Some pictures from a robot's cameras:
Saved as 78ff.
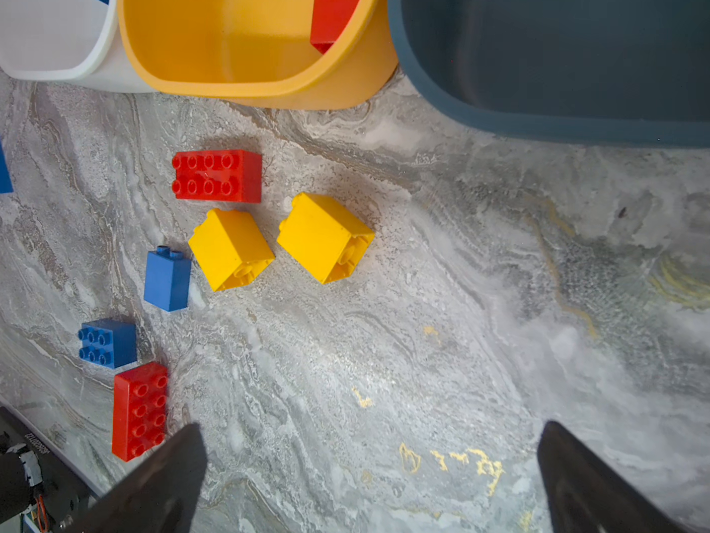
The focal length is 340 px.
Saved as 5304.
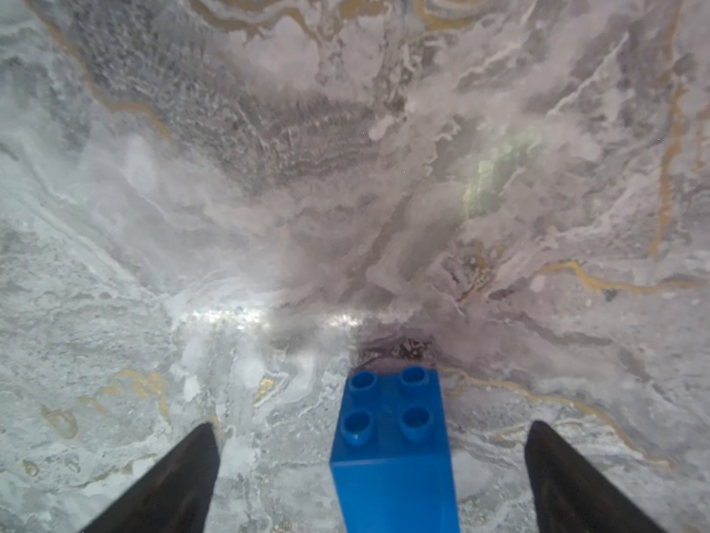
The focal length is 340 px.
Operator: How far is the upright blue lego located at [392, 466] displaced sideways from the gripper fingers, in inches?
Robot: 0.3 inches to the right.
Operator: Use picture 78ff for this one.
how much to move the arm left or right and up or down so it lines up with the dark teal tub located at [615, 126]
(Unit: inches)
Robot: 2.9 inches to the right, then 2.9 inches up.
